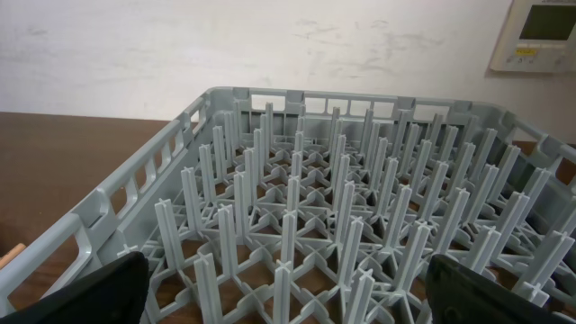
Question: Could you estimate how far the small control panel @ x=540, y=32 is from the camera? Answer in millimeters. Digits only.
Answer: 514

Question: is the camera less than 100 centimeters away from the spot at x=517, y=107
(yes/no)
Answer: Yes

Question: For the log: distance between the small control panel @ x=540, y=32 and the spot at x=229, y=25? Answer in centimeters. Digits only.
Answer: 55.7

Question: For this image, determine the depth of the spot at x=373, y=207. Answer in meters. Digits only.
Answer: 0.376

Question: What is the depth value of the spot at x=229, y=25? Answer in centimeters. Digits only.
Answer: 53.9

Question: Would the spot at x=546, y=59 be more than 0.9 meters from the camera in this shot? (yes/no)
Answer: No

